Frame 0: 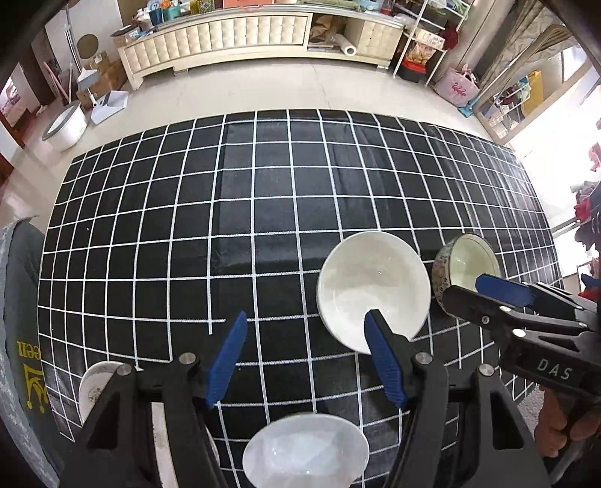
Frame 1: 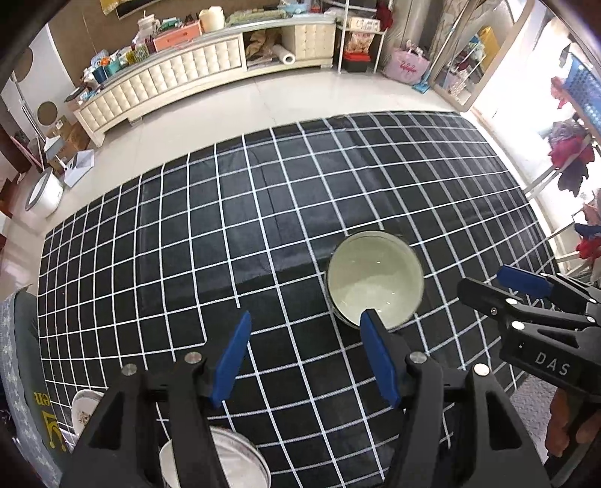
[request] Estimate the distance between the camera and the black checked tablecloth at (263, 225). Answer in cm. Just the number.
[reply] 28.9
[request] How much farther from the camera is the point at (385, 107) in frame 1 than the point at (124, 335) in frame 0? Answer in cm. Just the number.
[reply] 88.0
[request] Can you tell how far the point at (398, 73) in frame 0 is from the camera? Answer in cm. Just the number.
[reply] 113.6
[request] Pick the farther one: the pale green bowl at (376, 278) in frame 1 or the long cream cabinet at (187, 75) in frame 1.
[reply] long cream cabinet
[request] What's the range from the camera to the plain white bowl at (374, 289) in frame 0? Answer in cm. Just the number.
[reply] 24.7
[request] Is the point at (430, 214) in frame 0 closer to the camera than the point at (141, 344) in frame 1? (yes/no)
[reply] No.
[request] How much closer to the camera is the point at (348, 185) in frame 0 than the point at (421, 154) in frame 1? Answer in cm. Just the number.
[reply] 5.7
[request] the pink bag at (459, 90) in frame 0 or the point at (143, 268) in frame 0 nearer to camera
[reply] point at (143, 268) in frame 0
